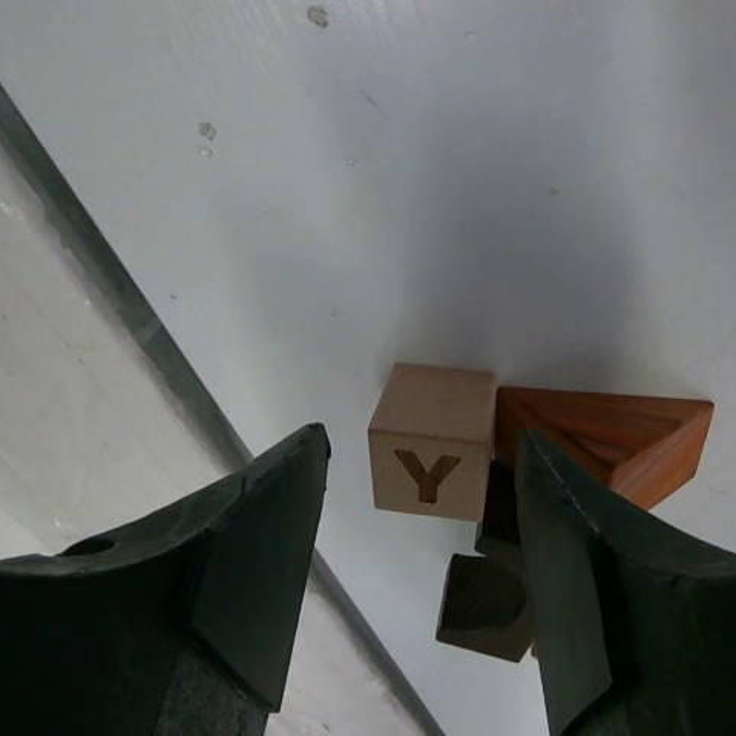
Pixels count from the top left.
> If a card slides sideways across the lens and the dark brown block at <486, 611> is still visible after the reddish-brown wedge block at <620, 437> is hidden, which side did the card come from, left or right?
right
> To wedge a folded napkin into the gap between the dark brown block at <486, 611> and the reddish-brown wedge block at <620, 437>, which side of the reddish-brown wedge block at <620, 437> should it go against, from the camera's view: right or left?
left
